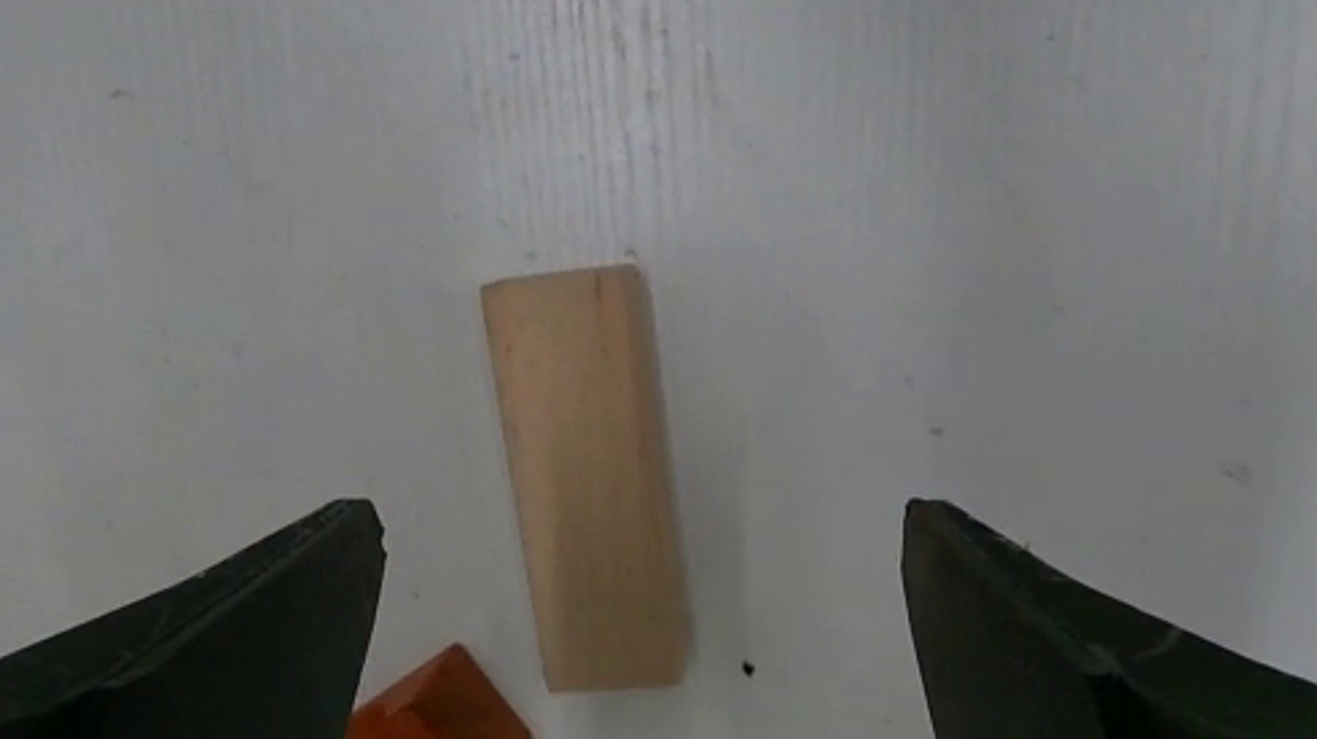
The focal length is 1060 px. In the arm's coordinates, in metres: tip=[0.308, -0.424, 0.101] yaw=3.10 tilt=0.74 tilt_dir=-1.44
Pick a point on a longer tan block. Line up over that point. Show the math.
Longer tan block: pixel (587, 476)
Going straight down, the gripper lands at: (704, 426)
Gap right in the image ~ -0.023 m
Gap up in the image ~ -0.009 m
Image right, in the arm's axes = (cos(yaw), sin(yaw)) = (cos(3.10), sin(3.10)) = (-0.999, 0.042)
Image up, in the arm's axes = (-sin(yaw), cos(yaw)) = (-0.042, -0.999)
Move = gap right * image right + gap up * image up = -0.023 * (-0.999, 0.042) + (-0.009) * (-0.042, -0.999) = (0.023, 0.008) m
Target = tip + move = (0.308, -0.424) + (0.023, 0.008) = (0.331, -0.416) m
Distance to move = sqrt(0.023**2 + 0.008**2) = 0.024 m
Lined up to begin with (within 0.02 m)? 0.024 >= 0.02, so no
